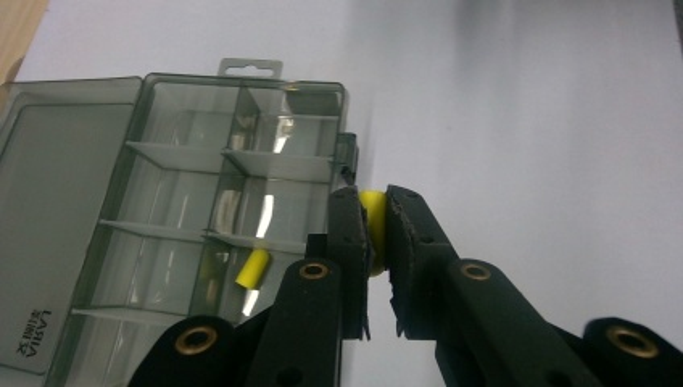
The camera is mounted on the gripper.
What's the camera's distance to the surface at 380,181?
It's 23.5 centimetres away.
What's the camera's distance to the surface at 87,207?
It's 23.7 centimetres away.
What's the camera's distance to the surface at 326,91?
It's 21.4 centimetres away.
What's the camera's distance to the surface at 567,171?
It's 22.8 centimetres away.
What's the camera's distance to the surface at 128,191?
It's 21.6 centimetres away.
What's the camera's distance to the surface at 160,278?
It's 22.5 centimetres away.
